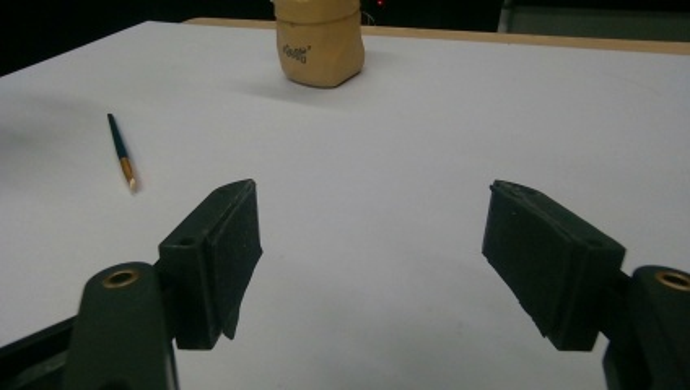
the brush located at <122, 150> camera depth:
0.281 meters
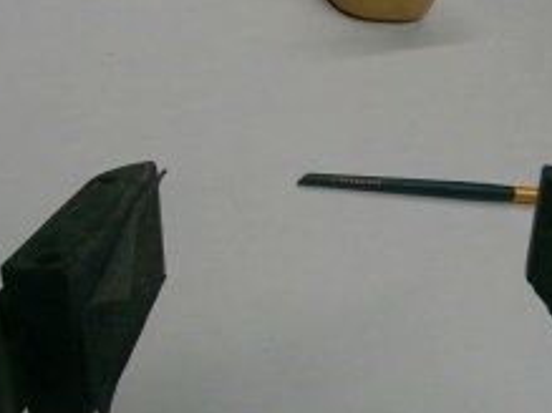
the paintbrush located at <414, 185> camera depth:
0.258 meters
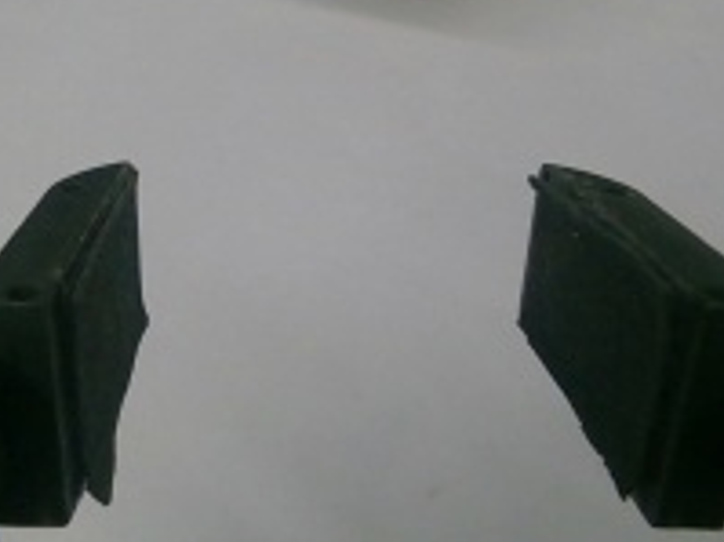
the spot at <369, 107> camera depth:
0.256 meters
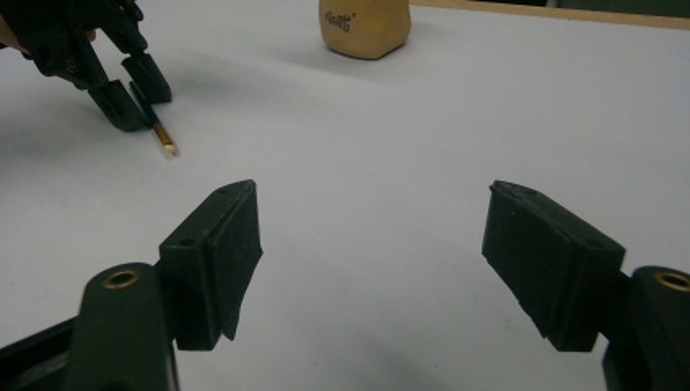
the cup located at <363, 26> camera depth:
0.292 meters
